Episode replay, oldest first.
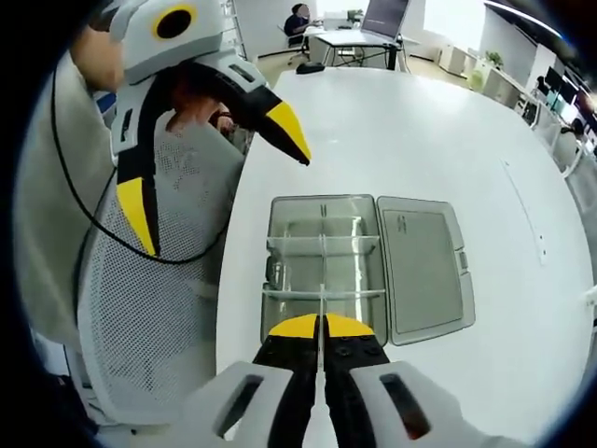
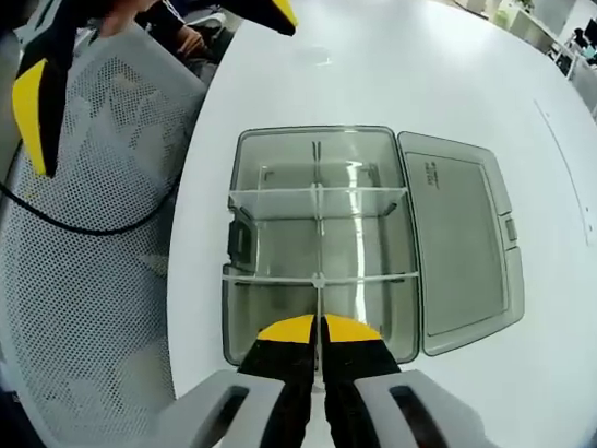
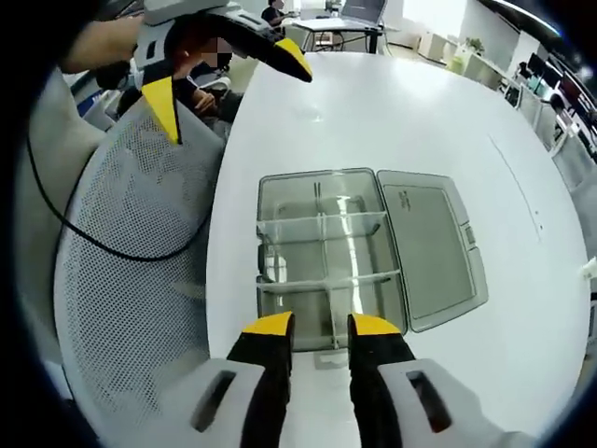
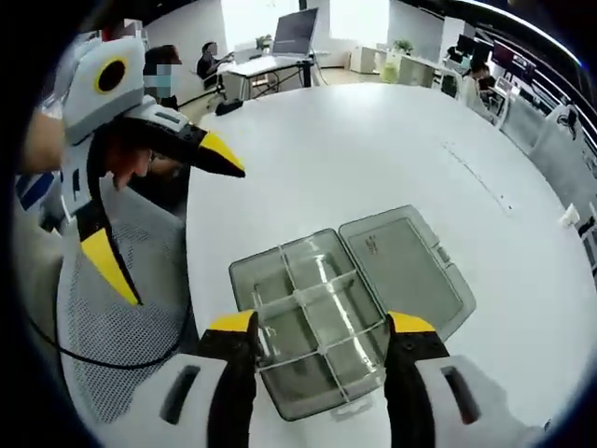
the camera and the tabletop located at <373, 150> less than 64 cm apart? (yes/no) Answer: yes
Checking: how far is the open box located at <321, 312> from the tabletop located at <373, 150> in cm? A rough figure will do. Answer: 31
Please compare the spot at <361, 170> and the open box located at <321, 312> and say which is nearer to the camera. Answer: open box located at <321, 312>
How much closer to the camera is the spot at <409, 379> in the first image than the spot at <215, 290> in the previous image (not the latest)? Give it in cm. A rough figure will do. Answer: 15
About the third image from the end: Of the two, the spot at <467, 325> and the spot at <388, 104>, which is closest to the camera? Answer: spot at <467, 325>
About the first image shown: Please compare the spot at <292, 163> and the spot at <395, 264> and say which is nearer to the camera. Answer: spot at <395, 264>
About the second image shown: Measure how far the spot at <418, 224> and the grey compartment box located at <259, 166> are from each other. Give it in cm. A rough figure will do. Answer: 14
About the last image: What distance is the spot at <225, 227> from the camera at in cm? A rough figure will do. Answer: 27
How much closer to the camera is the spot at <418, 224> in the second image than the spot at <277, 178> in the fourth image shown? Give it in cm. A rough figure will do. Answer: 17
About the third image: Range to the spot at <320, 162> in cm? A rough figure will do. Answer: 26
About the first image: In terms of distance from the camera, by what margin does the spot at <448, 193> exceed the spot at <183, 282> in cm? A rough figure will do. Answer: 5
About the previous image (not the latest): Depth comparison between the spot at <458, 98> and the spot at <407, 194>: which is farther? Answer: spot at <458, 98>
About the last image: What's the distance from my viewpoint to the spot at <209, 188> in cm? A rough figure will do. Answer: 32
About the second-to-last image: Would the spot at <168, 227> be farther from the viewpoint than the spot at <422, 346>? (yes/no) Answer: yes
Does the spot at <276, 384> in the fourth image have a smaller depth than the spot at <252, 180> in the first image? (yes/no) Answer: yes
